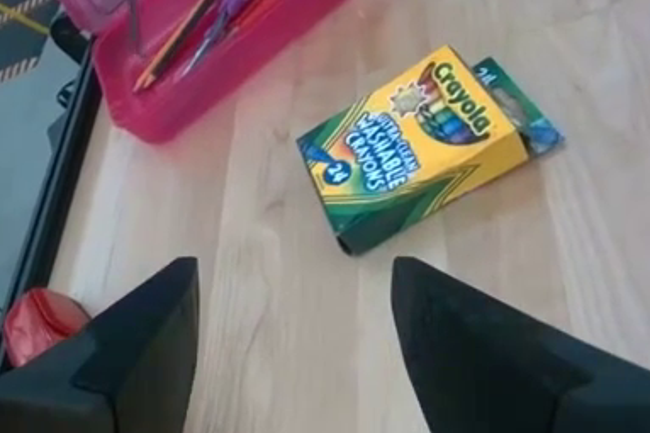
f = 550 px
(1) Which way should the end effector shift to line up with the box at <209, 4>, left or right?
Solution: Left, judging by the image.
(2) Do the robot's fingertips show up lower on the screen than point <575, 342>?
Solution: No.
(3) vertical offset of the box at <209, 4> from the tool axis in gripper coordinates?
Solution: Go 4.4cm up.
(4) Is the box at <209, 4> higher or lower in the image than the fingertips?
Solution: The box at <209, 4> is higher in the image.
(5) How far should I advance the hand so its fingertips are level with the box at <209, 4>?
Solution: The box at <209, 4> is 37.8cm ahead.
